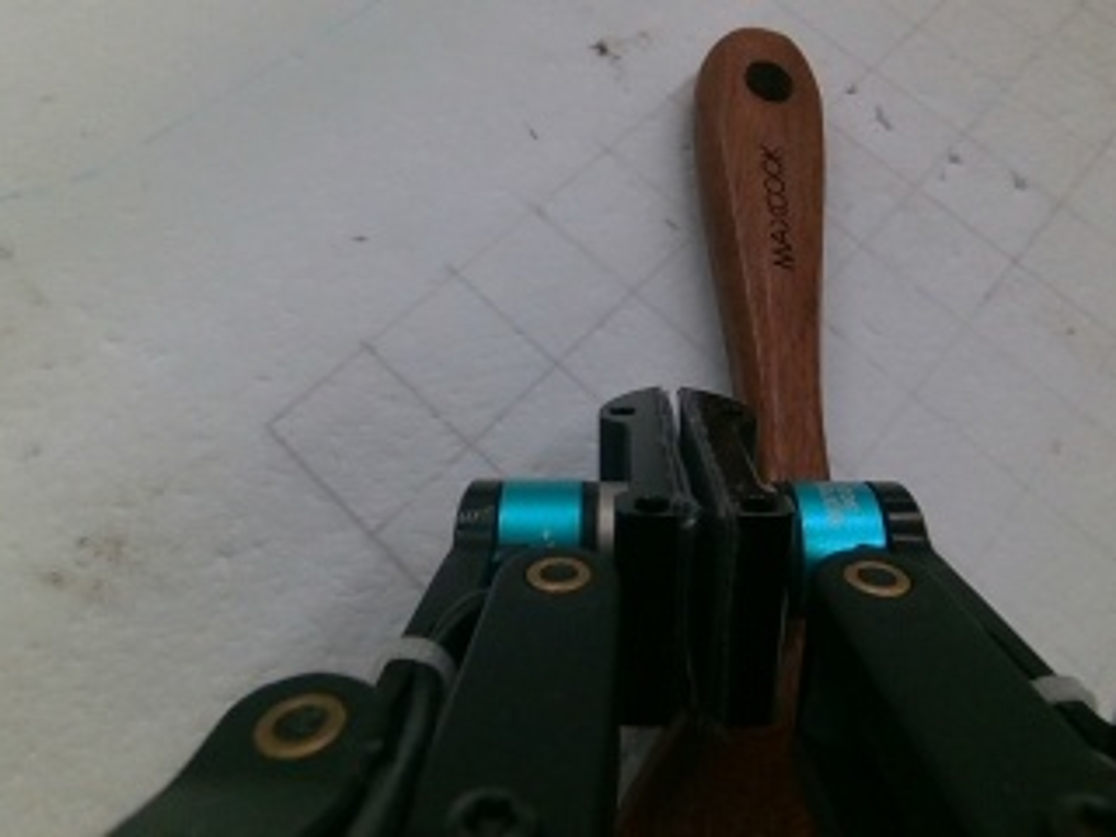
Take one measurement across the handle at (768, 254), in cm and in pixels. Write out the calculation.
True size ~ 1.7 cm
Opposite edges: (708, 256), (819, 253)
Apparent size = sqrt((819 - 708)**2 + (256 - 253)**2) = 111 px
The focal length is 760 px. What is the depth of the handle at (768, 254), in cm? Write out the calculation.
Depth = focal length * true size / apparent size = 760 * 1.7 / 111 = 11.6 cm
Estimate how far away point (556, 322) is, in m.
0.128
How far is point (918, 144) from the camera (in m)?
0.153
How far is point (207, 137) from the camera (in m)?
0.134
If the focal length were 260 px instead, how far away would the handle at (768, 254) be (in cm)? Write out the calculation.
Depth = focal length * true size / apparent size = 260 * 1.7 / 111 = 4.0 cm
